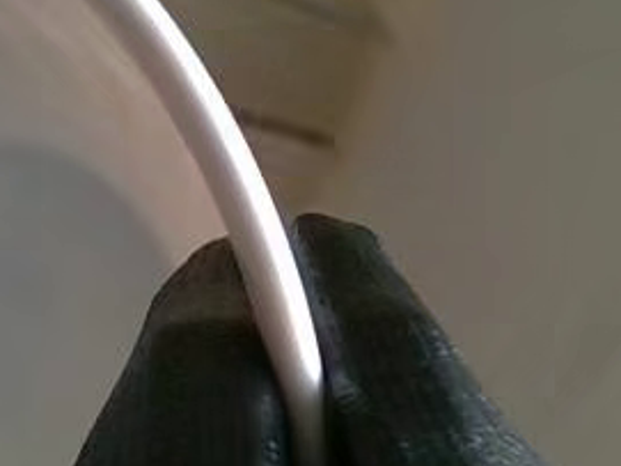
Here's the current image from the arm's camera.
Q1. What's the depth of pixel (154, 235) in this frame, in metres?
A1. 0.118 m

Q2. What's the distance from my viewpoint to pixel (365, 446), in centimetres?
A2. 6.2 cm

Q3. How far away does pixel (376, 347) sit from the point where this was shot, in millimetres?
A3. 68 mm

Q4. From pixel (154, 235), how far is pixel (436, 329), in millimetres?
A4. 55 mm

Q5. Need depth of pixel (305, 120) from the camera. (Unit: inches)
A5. 23.7 in

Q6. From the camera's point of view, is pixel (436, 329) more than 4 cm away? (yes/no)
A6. yes

